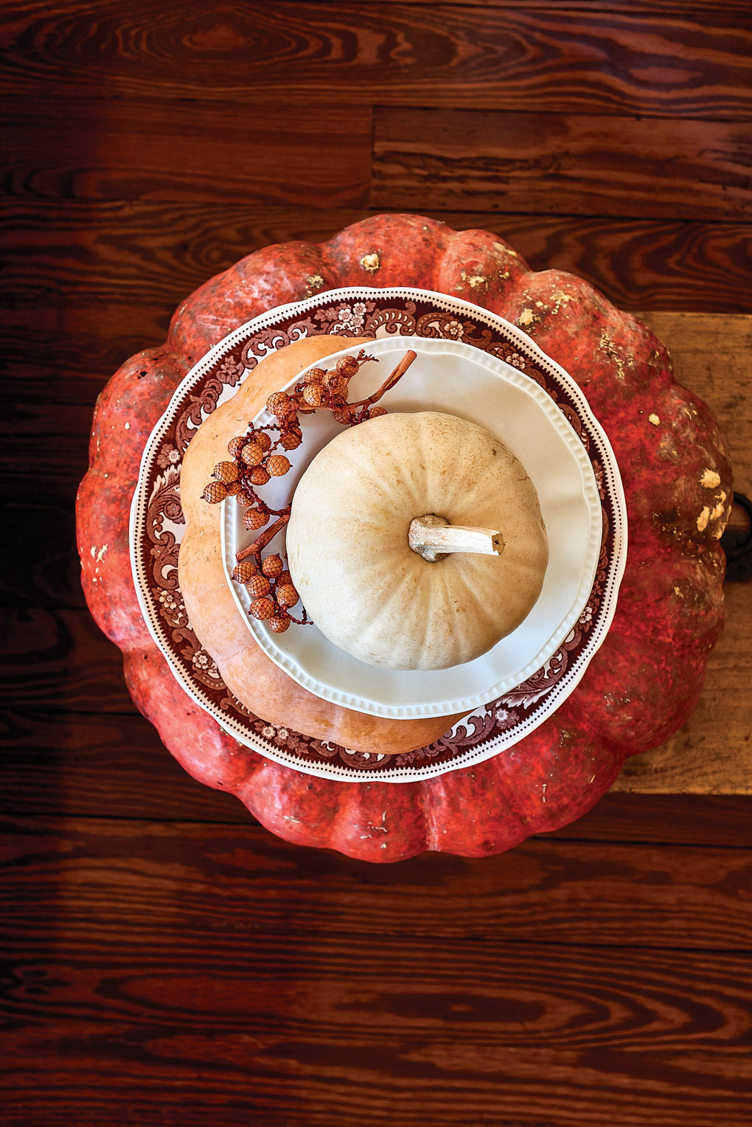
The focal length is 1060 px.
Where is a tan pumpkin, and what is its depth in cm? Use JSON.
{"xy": [222, 604], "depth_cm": 55.3}
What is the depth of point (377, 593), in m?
0.47
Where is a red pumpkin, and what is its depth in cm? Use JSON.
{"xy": [649, 585], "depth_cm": 61.6}
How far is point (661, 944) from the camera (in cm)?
87.7
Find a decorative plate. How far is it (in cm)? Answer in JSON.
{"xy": [168, 527], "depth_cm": 62.4}
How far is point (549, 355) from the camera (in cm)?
61.8
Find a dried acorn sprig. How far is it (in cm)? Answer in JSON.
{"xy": [276, 463], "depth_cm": 49.7}
